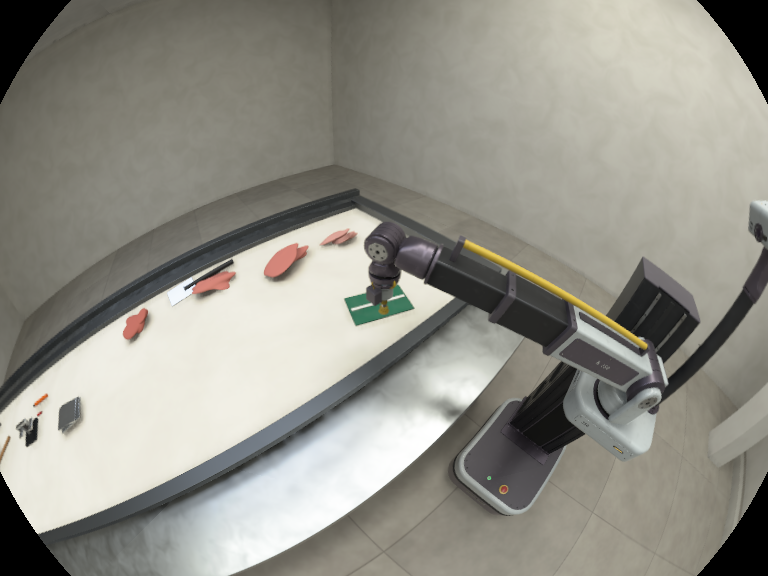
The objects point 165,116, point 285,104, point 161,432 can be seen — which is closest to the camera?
point 161,432

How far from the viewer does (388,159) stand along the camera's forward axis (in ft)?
13.67

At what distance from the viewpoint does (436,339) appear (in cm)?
74.1

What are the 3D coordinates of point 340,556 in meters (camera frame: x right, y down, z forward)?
(-0.213, 1.315, 0.745)

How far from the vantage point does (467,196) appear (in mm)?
3356

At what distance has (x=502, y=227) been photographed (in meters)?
3.15

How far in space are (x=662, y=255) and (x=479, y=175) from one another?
2.54 m

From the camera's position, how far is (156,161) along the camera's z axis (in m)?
2.81

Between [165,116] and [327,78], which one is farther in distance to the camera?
[327,78]

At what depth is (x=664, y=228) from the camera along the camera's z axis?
1.43m

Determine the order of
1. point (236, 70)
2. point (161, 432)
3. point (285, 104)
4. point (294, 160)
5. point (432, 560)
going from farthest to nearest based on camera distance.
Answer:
point (294, 160) → point (285, 104) → point (236, 70) → point (432, 560) → point (161, 432)

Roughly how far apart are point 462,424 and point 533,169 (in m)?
2.78

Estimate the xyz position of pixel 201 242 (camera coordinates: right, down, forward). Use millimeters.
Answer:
(-2501, -624, 2860)

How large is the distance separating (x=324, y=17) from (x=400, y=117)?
10.431ft

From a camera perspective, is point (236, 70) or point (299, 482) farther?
point (236, 70)

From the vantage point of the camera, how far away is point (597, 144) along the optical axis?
169.4 centimetres

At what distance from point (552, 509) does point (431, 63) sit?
4.75 m

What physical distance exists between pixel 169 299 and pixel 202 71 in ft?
15.37

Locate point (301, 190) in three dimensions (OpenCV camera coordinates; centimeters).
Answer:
(-144.7, -171.0, 411.9)

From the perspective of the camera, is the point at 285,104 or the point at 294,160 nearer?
the point at 285,104

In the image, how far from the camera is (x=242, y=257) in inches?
38.58

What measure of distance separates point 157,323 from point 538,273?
10.226ft

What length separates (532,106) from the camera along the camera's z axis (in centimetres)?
202.5
